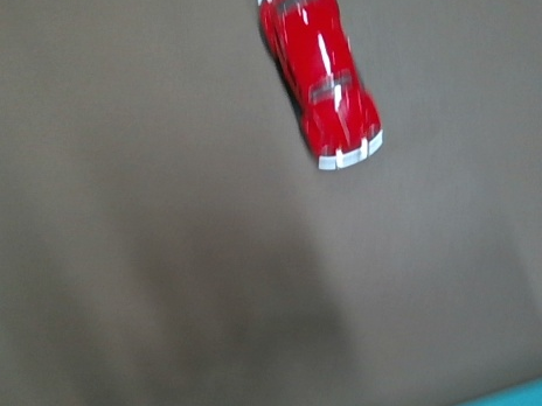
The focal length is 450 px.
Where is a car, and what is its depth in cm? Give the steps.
Location: (307, 42)
Endpoints: (285, 80), (352, 55)
Size in the image = sqrt((352 - 285)**2 + (80 - 55)**2) = 72 px
Real size ~ 4.2 cm
Distance = focal length * real size / size in the image = 450 * 4.2 / 72 = 26.2 cm
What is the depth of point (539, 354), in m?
0.316
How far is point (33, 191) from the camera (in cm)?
31.6
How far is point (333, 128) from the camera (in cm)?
27.5
